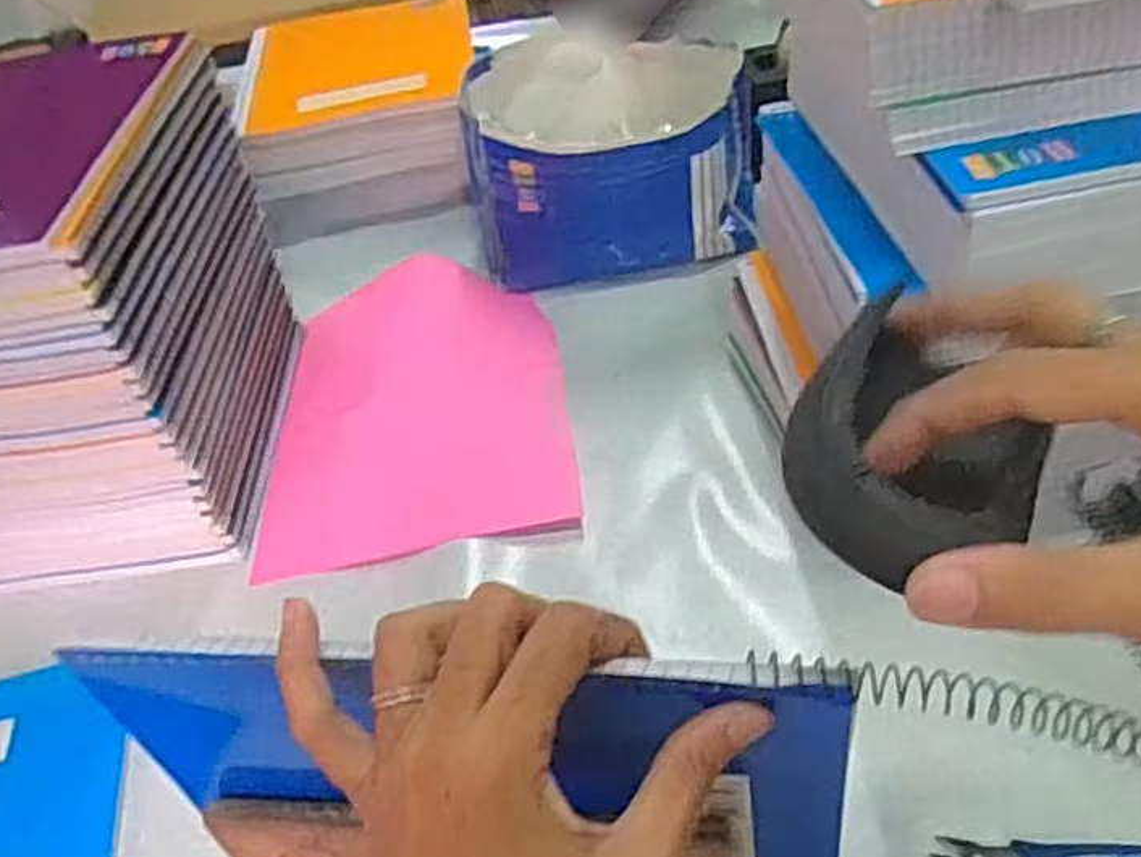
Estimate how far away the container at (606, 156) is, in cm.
80.5
